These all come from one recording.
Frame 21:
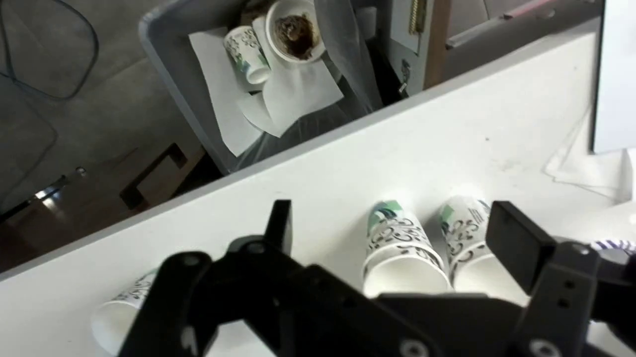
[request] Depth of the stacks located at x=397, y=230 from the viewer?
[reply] ~0.399 m
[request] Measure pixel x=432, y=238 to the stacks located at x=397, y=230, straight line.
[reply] ~0.129 m
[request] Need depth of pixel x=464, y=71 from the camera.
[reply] ~0.435 m
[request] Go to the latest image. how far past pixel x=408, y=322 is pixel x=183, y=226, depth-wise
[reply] ~0.441 m
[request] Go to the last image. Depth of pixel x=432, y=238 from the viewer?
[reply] ~0.504 m
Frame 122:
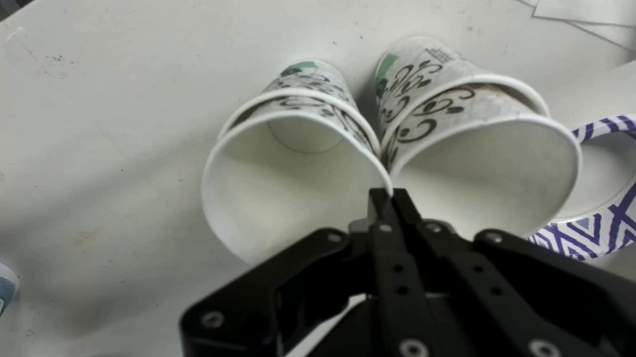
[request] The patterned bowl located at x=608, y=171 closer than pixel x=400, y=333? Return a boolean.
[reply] False
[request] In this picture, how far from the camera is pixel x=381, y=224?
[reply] ~0.128 m
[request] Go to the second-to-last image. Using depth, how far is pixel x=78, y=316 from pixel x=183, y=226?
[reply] ~0.305 m
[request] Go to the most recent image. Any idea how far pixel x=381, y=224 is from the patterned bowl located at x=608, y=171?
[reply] ~0.328 m
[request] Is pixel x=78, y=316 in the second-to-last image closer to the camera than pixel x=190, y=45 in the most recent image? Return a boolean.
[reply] False
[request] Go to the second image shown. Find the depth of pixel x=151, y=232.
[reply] ~0.356 m
